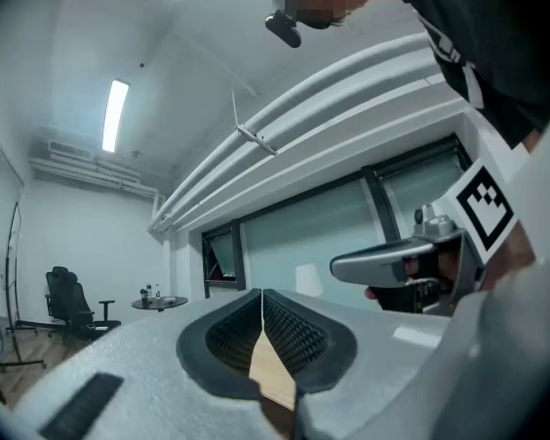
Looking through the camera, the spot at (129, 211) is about 2.20 m away.
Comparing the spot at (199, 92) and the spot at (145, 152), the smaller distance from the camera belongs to the spot at (199, 92).
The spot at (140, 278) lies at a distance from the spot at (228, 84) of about 3.65 m.
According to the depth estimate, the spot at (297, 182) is 1.25 m from the camera.
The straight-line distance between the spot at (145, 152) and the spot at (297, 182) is 2.90 m.
